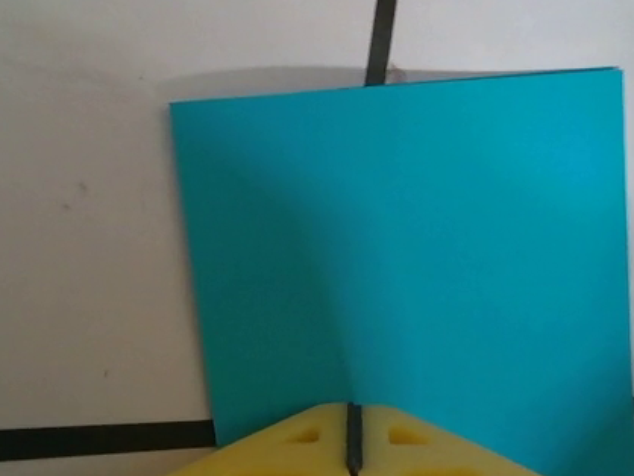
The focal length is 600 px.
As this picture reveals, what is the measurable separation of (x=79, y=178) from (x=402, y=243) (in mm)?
50

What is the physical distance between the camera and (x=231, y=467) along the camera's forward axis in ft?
0.242

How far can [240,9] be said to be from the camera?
0.083m

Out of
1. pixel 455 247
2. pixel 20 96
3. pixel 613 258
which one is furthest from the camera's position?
pixel 613 258

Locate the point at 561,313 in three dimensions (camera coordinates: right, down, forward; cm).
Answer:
(4.9, 1.5, 11.9)

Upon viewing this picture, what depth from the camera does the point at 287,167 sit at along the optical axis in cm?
8.7

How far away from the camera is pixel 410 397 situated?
0.336ft

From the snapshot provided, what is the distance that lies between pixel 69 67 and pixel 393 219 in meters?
0.052

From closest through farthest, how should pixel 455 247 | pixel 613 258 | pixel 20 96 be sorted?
pixel 20 96 < pixel 455 247 < pixel 613 258

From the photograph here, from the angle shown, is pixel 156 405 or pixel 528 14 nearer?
pixel 156 405

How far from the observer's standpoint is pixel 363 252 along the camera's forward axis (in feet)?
0.310

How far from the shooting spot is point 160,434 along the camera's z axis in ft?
0.274

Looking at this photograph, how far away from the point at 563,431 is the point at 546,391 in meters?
0.011

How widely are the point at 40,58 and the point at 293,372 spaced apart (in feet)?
0.178

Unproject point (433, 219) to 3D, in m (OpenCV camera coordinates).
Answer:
(0.020, -0.003, 0.101)

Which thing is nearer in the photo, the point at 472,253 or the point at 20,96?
the point at 20,96

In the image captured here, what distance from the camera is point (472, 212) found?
4.12 inches

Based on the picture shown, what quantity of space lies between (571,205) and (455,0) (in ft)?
0.153

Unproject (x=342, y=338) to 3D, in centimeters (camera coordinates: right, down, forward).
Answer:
(0.4, 1.6, 9.4)

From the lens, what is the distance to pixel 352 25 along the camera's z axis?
9.1cm

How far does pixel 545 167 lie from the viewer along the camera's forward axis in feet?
0.369

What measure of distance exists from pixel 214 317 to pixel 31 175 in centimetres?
3.0

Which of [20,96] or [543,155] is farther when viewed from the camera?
[543,155]
